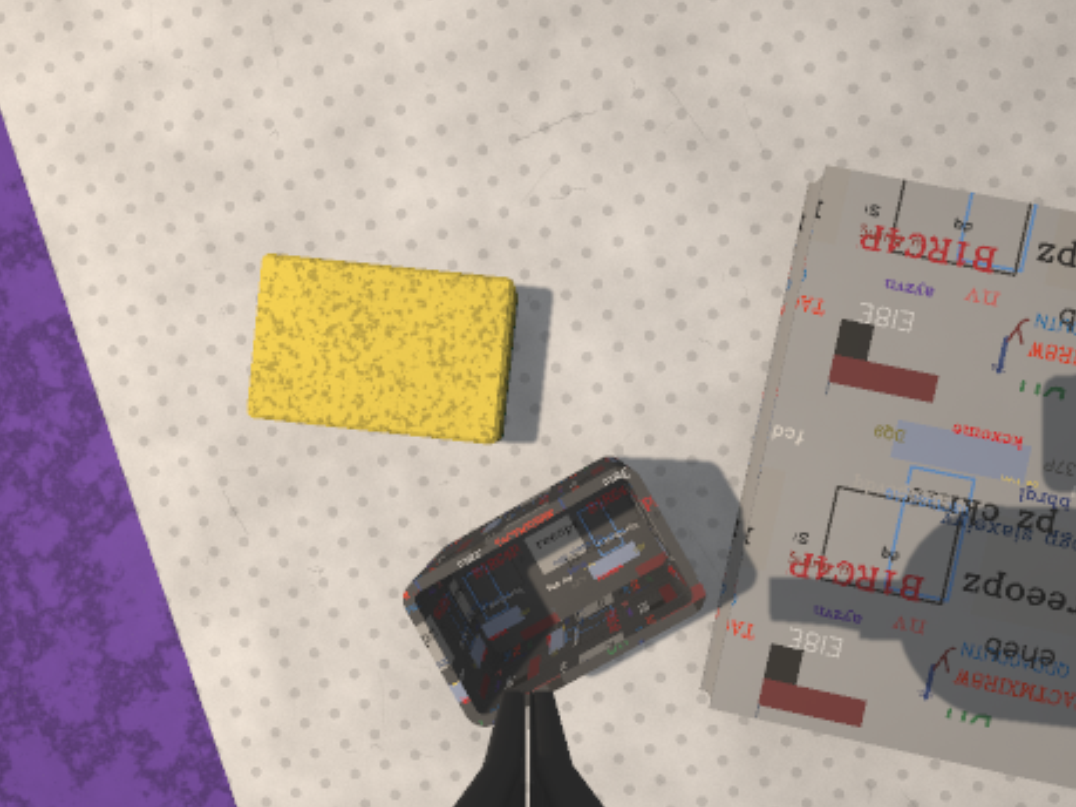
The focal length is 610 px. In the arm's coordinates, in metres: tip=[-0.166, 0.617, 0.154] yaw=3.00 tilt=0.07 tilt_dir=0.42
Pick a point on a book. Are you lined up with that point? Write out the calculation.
Book: at (941, 482)
Going straight down, the gripper lands at: (546, 562)
Gap right in the image ≈ 0.170 m
Gap up in the image ≈ 0.039 m
Image right, in the arm's axes = (cos(yaw), sin(yaw)) = (cos(3.00), sin(3.00)) = (-0.990, 0.141)
Image up, in the arm's axes = (-sin(yaw), cos(yaw)) = (-0.141, -0.990)
Move = gap right · image right + gap up · image up = 0.170 · (-0.990, 0.141) + 0.039 · (-0.141, -0.990) = (-0.174, -0.015) m
Target = tip + move = (-0.166, 0.617) + (-0.174, -0.015) = (-0.340, 0.602) m
Distance to move = √((-0.174)² + (-0.015)²) = 0.175 m
Lined up (within 0.02 m)? 0.175 ≥ 0.02, so no
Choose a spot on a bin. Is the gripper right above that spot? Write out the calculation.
Bin: at (552, 590)
Going straight down, the gripper lands at: (546, 562)
Gap right in the image ≈ 0.002 m
Gap up in the image ≈ -0.013 m
Image right, in the arm's axes = (cos(yaw), sin(yaw)) = (cos(3.00), sin(3.00)) = (-0.990, 0.141)
Image up, in the arm's axes = (-sin(yaw), cos(yaw)) = (-0.141, -0.990)
Move = gap right · image right + gap up · image up = 0.002 · (-0.990, 0.141) + (-0.013) · (-0.141, -0.990) = (0.000, 0.013) m
Target = tip + move = (-0.166, 0.617) + (0.000, 0.013) = (-0.166, 0.630) m
Distance to move = √(0.000² + 0.013²) = 0.013 m
Lined up (within 0.02 m)? 0.013 < 0.02, so yes
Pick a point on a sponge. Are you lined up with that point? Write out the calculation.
Sponge: at (383, 348)
Going straight down, the gripper lands at: (546, 562)
Gap right in the image ≈ -0.070 m
Gap up in the image ≈ 0.098 m
Image right, in the arm's axes = (cos(yaw), sin(yaw)) = (cos(3.00), sin(3.00)) = (-0.990, 0.141)
Image up, in the arm's axes = (-sin(yaw), cos(yaw)) = (-0.141, -0.990)
Move = gap right · image right + gap up · image up = -0.070 · (-0.990, 0.141) + 0.098 · (-0.141, -0.990) = (0.055, -0.107) m
Target = tip + move = (-0.166, 0.617) + (0.055, -0.107) = (-0.111, 0.510) m
Distance to move = √(0.055² + (-0.107)²) = 0.120 m
Lined up (within 0.02 m)? 0.120 ≥ 0.02, so no
